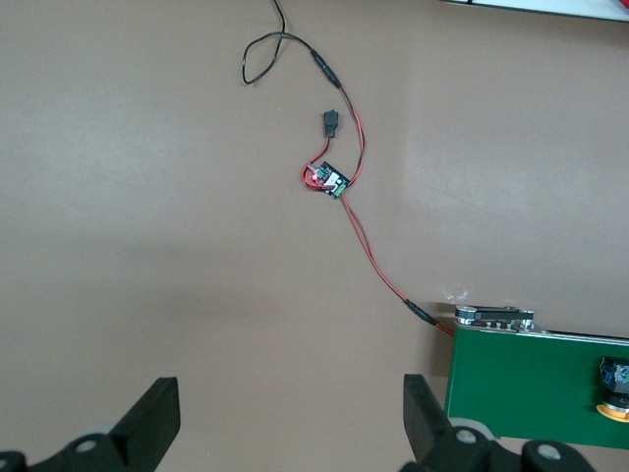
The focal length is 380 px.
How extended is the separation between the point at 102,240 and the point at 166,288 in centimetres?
12.3

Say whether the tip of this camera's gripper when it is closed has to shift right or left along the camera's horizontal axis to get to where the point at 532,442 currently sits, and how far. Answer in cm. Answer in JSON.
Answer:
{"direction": "right", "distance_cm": 6.7}

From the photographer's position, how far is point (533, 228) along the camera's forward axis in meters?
0.577

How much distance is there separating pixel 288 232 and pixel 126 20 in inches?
15.50

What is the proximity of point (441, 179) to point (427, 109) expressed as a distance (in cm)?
10.6

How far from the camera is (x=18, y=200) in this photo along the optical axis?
1.909ft

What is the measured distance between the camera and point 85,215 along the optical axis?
58.3cm

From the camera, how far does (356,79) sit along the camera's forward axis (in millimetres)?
561

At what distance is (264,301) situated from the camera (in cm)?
59.2

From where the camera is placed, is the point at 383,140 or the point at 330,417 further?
the point at 330,417

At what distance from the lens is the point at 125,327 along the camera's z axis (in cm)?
59.8

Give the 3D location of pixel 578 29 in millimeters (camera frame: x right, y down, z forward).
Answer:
(380, -307, 551)

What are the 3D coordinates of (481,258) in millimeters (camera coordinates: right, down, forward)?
(250, 27, 581)

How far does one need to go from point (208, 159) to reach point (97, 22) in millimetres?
257

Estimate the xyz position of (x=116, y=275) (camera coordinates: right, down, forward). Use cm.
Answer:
(-31.4, 5.5, 59.1)

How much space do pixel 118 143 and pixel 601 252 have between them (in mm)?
756

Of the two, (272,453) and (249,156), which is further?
(272,453)

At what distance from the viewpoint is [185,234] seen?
585 millimetres

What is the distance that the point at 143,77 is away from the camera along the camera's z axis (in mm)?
564

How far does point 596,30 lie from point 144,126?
0.679 m

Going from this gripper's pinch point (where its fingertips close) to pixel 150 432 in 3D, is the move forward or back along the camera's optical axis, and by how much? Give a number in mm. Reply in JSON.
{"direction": "back", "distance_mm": 40}

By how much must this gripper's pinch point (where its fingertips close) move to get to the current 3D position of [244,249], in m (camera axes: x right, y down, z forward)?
(-0.102, -0.048, 0.421)

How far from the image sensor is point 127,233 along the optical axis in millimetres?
585

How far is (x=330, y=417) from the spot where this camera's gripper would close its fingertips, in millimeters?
494
